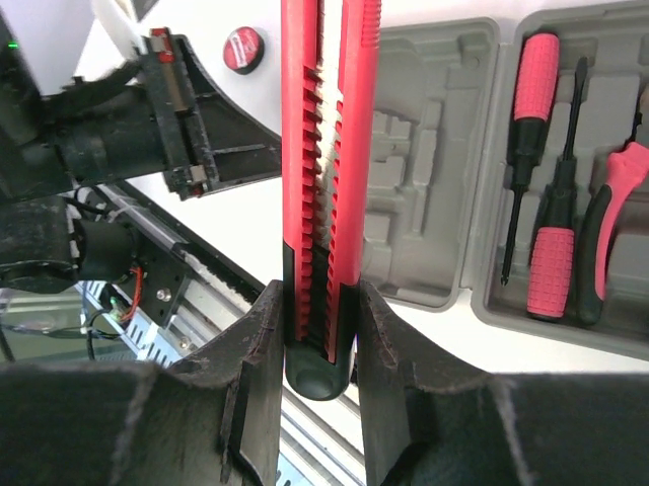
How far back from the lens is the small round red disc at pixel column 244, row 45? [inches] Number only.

14.9

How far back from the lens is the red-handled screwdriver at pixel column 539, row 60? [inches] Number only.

9.6

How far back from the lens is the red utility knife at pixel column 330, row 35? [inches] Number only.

3.8

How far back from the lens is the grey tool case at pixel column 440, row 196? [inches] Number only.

11.2

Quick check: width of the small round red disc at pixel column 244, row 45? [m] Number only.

0.043

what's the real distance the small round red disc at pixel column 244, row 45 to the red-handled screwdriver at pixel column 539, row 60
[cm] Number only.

26.2

